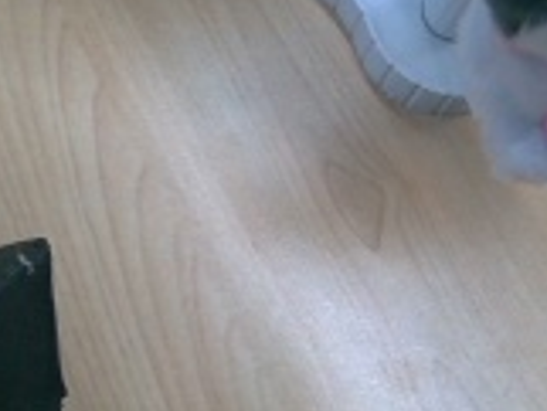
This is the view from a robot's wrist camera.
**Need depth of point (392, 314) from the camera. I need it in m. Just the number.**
0.223

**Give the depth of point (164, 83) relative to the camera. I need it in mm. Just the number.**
235

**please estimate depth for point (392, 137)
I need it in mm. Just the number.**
237

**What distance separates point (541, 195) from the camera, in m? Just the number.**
0.237

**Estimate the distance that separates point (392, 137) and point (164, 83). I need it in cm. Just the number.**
7.4

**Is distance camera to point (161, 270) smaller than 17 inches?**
Yep

